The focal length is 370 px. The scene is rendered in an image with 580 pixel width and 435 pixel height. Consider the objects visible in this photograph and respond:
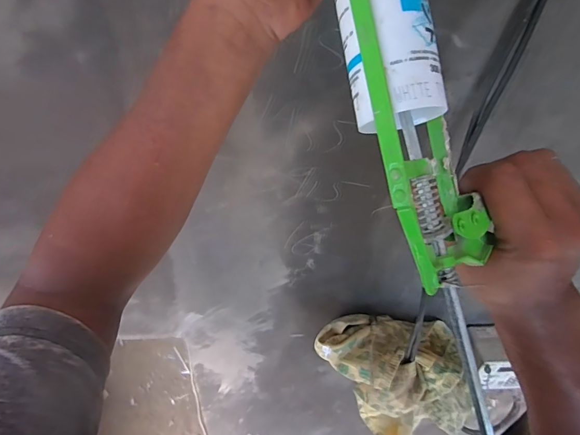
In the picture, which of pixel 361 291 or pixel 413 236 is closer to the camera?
pixel 413 236

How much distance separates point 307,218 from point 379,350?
0.842 ft

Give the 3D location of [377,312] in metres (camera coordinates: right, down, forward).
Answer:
(0.158, 0.173, 0.689)

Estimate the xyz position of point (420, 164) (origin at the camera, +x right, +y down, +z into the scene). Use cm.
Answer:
(7.1, -2.9, 20.5)

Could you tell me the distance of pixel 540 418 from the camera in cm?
29.8

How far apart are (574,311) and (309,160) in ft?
0.995

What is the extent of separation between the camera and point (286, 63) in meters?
0.389

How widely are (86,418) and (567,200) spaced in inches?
13.24

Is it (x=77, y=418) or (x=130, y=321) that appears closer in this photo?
(x=77, y=418)

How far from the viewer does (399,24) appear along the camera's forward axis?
188 millimetres

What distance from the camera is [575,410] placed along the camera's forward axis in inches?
10.96

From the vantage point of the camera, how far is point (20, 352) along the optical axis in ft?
0.755

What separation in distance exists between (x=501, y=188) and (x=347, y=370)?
475 mm

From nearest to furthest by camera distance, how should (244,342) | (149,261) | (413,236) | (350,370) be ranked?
(413,236)
(149,261)
(350,370)
(244,342)

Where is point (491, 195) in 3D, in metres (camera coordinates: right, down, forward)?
(0.122, -0.014, 0.228)

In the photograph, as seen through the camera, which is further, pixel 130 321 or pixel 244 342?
pixel 244 342

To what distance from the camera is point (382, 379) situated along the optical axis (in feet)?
1.913

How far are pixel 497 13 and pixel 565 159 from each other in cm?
23.1

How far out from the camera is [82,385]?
24.9cm

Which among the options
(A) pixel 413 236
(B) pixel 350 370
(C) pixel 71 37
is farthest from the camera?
(B) pixel 350 370

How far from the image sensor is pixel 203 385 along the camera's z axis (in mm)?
842

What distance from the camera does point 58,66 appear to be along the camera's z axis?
37.7 centimetres

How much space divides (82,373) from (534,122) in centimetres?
52.9
